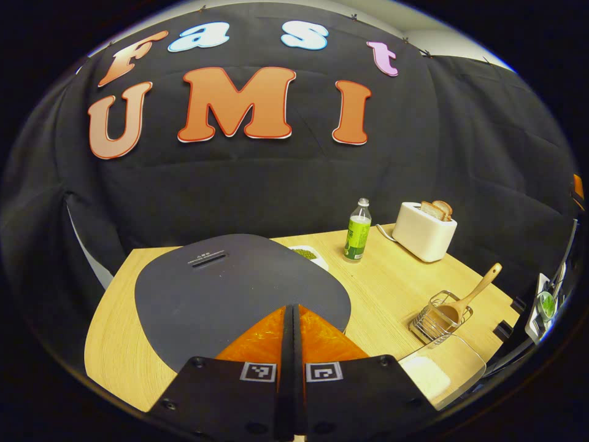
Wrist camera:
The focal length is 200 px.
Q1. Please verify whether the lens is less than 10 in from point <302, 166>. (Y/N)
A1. N.

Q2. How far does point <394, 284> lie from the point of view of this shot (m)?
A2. ~0.458 m.

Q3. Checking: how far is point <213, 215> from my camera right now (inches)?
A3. ~25.9 in.

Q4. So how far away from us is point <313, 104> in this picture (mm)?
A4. ~555 mm.

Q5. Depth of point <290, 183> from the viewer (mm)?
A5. ~678 mm.

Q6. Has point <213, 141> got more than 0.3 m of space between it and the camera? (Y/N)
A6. Y.

